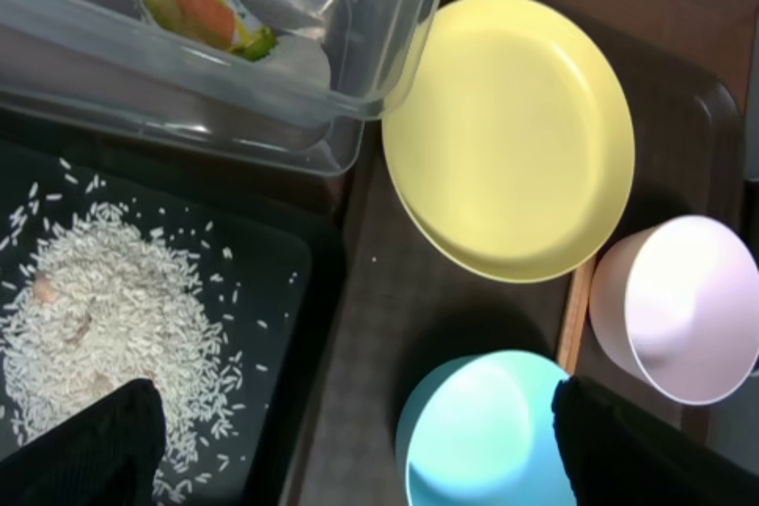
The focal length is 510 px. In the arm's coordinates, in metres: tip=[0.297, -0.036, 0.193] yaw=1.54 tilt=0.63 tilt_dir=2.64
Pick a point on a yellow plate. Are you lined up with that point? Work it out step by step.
Yellow plate: pixel (511, 139)
Spot straight below the gripper: (239, 317)
Error right in the picture ≈ 0.175 m
Error up in the picture ≈ 0.115 m
Picture right, in the arm's axes = (cos(yaw), sin(yaw)) = (cos(1.54), sin(1.54)) = (0.031, 1.000)
Picture up, in the arm's axes = (-sin(yaw), cos(yaw)) = (-1.000, 0.031)
Move = error right * picture right + error up * picture up = 0.175 * (0.031, 1.000) + 0.115 * (-1.000, 0.031) = (-0.110, 0.179) m
Target = tip + move = (0.297, -0.036) + (-0.110, 0.179) = (0.187, 0.143) m
Length of the move = sqrt((-0.110)^2 + 0.179^2) = 0.210 m
Lined up (within 0.02 m)? 0.210 >= 0.02, so no
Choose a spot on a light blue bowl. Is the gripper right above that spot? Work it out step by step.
Light blue bowl: pixel (480, 459)
Spot straight below the gripper: (239, 317)
Error right in the picture ≈ 0.151 m
Error up in the picture ≈ -0.091 m
Picture right, in the arm's axes = (cos(yaw), sin(yaw)) = (cos(1.54), sin(1.54)) = (0.031, 1.000)
Picture up, in the arm's axes = (-sin(yaw), cos(yaw)) = (-1.000, 0.031)
Move = error right * picture right + error up * picture up = 0.151 * (0.031, 1.000) + (-0.091) * (-1.000, 0.031) = (0.096, 0.148) m
Target = tip + move = (0.297, -0.036) + (0.096, 0.148) = (0.393, 0.112) m
Length of the move = sqrt(0.096^2 + 0.148^2) = 0.176 m
Lined up (within 0.02 m)? 0.176 >= 0.02, so no
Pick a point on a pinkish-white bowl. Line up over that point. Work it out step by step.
Pinkish-white bowl: pixel (678, 315)
Spot straight below the gripper: (239, 317)
Error right in the picture ≈ 0.309 m
Error up in the picture ≈ -0.003 m
Picture right, in the arm's axes = (cos(yaw), sin(yaw)) = (cos(1.54), sin(1.54)) = (0.031, 1.000)
Picture up, in the arm's axes = (-sin(yaw), cos(yaw)) = (-1.000, 0.031)
Move = error right * picture right + error up * picture up = 0.309 * (0.031, 1.000) + (-0.003) * (-1.000, 0.031) = (0.013, 0.309) m
Target = tip + move = (0.297, -0.036) + (0.013, 0.309) = (0.310, 0.273) m
Length of the move = sqrt(0.013^2 + 0.309^2) = 0.309 m
Already lined up (within 0.02 m)? 0.309 >= 0.02, so no
